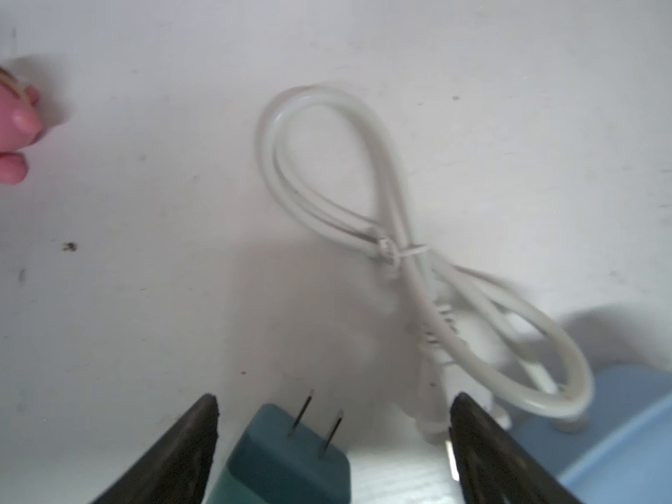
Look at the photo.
1. what is distance of the plug seen at (280, 463) to the camera
Give it in cm.
Approximately 9 centimetres.
2. What's the range from the camera to point (479, 194)? Give it in cm.
Approximately 13 centimetres.
3. Taking the blue socket seen at (649, 435) as the closer one, how much farther is point (387, 116)? Give it in cm.
Approximately 4 centimetres.
